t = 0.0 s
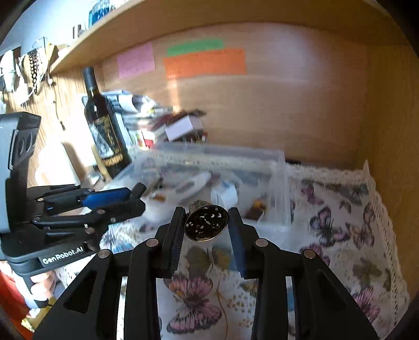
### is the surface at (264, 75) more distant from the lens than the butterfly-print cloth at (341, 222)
yep

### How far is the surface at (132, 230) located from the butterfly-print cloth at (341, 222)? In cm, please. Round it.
approx. 35 centimetres

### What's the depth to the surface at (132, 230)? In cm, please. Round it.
approx. 23 centimetres

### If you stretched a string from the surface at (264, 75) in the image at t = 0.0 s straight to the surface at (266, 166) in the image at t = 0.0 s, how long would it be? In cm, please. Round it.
approx. 20 centimetres

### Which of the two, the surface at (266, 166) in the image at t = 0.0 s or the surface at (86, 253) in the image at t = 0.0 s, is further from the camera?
the surface at (266, 166) in the image at t = 0.0 s

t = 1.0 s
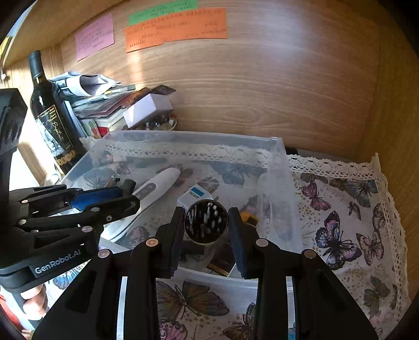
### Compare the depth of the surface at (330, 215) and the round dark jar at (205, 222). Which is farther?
the surface at (330, 215)

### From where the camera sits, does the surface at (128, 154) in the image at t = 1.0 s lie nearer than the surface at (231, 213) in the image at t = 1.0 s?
nope

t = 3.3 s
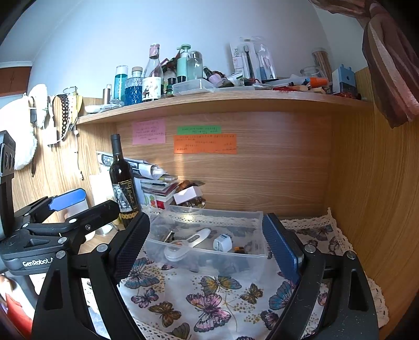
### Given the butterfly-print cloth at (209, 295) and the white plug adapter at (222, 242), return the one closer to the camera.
the butterfly-print cloth

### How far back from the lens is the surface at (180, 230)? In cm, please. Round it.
approx. 44 centimetres

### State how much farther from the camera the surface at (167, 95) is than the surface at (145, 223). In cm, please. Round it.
approx. 18 centimetres

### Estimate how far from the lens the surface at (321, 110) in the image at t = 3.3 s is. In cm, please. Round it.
approx. 31 centimetres

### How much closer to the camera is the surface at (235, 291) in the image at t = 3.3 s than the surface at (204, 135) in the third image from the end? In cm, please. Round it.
15 centimetres

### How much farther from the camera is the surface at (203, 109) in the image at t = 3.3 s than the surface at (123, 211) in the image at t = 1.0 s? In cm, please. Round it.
26 centimetres

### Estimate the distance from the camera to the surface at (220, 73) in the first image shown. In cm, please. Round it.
approx. 32 centimetres

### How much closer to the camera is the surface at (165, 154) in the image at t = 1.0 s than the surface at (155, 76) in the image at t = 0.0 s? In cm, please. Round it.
9 centimetres

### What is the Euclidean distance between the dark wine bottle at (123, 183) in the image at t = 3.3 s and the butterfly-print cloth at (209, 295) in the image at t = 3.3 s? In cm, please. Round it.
approx. 34 centimetres

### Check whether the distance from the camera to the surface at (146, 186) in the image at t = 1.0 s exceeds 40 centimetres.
nope

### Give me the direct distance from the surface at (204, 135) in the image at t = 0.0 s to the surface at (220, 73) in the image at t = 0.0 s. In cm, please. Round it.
approx. 16 centimetres

